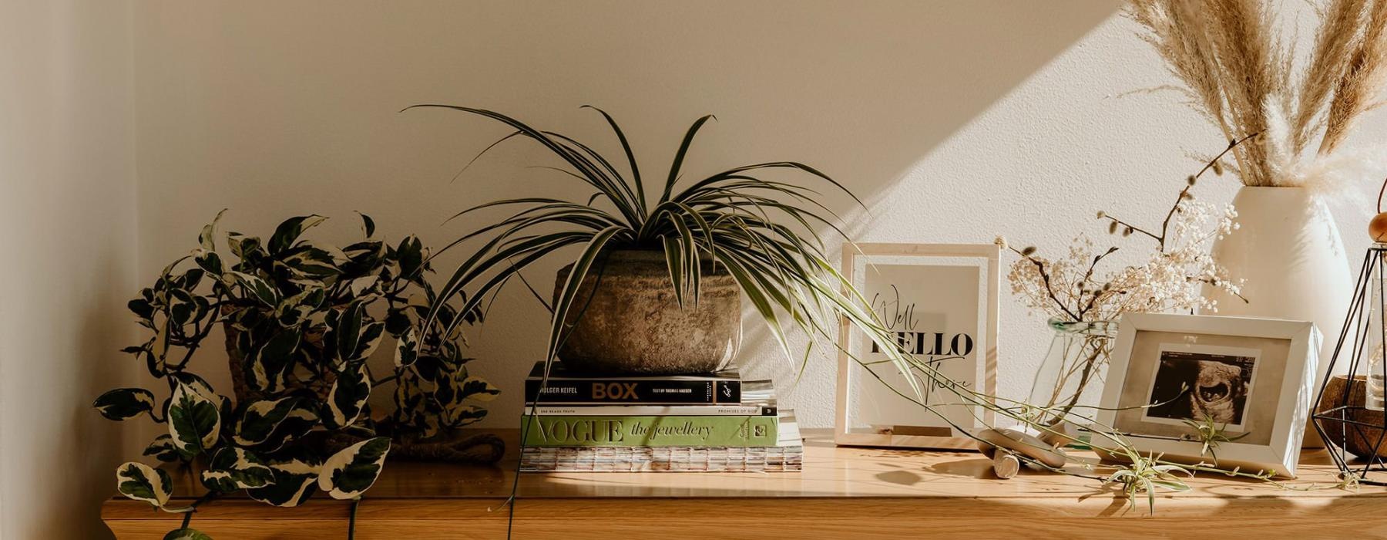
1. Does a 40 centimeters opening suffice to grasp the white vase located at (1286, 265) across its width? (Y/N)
Y.
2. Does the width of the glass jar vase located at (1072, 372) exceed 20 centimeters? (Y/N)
N.
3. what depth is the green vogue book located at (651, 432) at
148.6 centimeters.
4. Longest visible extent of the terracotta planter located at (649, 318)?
20.7 centimeters.
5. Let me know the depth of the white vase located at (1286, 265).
158.5 centimeters.
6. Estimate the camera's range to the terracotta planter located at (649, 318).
148.4 centimeters.
